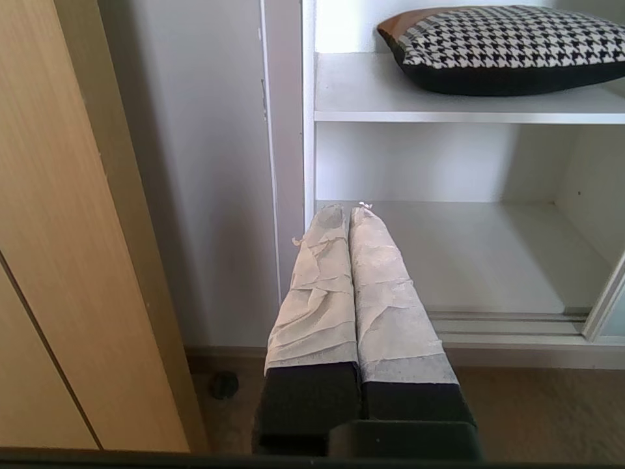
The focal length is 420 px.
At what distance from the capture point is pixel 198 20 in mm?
510

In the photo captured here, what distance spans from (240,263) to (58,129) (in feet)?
1.64

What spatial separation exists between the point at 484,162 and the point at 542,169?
0.585 feet

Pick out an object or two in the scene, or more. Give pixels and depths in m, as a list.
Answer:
- light wood cabinet (2, 228): 0.321 m
- cushion (519, 45): 0.706 m

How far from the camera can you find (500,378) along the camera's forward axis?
0.90 metres

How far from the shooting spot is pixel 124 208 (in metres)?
0.30

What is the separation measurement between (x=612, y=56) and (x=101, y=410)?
90.2 centimetres

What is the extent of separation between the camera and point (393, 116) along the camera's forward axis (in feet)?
2.38

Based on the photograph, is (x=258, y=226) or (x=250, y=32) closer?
(x=250, y=32)

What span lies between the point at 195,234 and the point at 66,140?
45.1 centimetres

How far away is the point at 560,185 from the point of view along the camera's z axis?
1.31 meters

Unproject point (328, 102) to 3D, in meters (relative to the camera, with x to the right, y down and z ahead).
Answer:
(0.029, -0.233, 0.754)

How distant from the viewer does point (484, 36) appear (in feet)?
2.35

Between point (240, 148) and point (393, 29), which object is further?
point (393, 29)

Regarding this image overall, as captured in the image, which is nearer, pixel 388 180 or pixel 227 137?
pixel 227 137

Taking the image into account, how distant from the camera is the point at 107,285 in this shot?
1.106 feet

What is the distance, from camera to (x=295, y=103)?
57.1cm

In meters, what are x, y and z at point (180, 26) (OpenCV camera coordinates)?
(-0.160, -0.254, 0.516)
